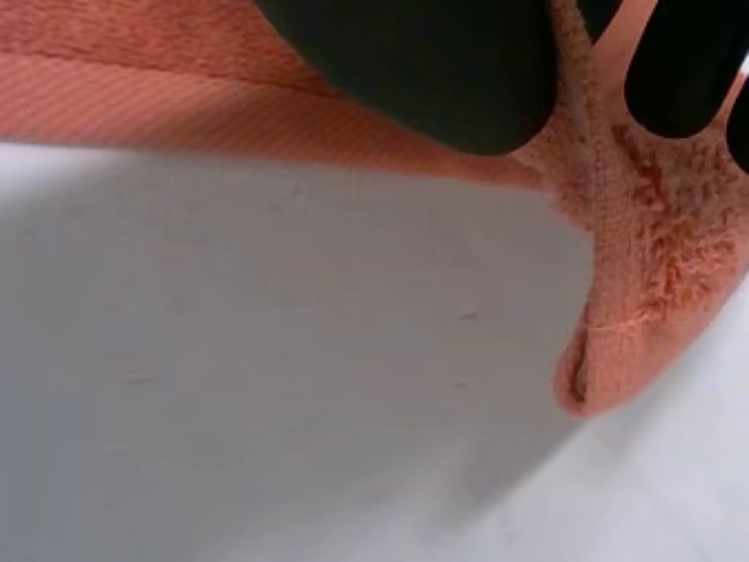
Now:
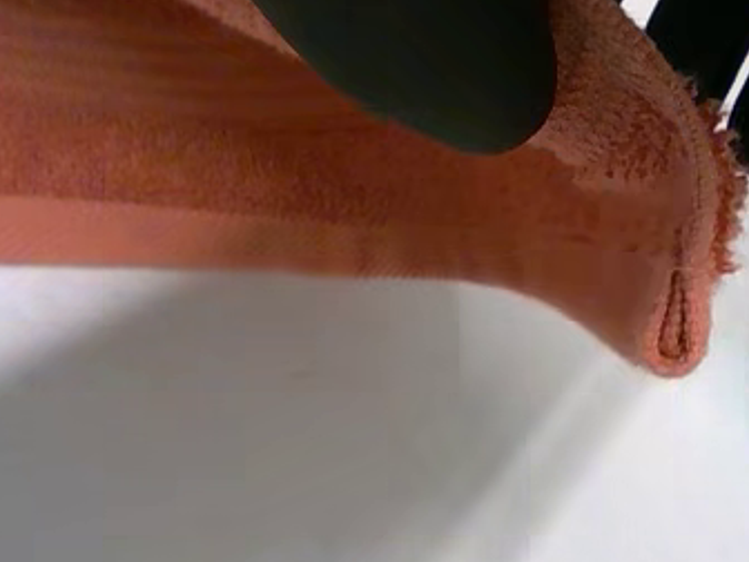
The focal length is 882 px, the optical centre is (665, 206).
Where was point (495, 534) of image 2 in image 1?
[692, 522]
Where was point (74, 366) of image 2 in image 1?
[224, 296]
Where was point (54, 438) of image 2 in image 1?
[201, 382]
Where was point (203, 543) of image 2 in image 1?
[369, 519]
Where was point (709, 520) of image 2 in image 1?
out of view
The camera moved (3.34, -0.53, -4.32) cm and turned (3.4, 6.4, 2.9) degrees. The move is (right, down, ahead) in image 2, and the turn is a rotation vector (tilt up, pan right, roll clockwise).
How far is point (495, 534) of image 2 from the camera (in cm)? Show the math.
In image 1: (692, 522)
Lens distortion: small
With the camera's turn undone = (692, 522) rotated by (-3.4, -6.4, -2.9) degrees = (611, 584)
Shift in x = 611 - 495 = 116 px
Pixels from centre = 611 - 665 = -54 px
Depth = (focal length × move right - pixels from centre × move ahead) / shift = (882 × 3.34 - (-54) × (-4.32)) / 116 = (2945.88 - 233.28) / 116 = 2712.6 / 116 = 23.4 cm
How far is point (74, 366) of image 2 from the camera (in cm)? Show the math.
In image 1: (224, 296)
Lens distortion: too large to triangulate
Estimated depth ≈ 18.7 cm
